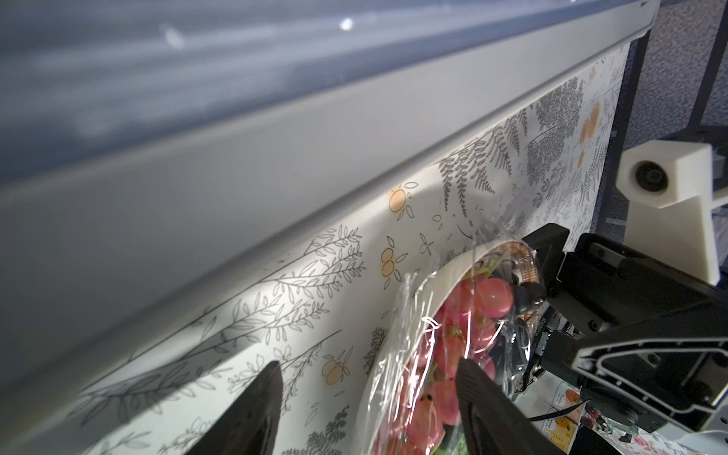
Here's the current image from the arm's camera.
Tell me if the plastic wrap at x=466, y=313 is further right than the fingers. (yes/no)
yes
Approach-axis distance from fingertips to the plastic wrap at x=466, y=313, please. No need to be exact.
5cm
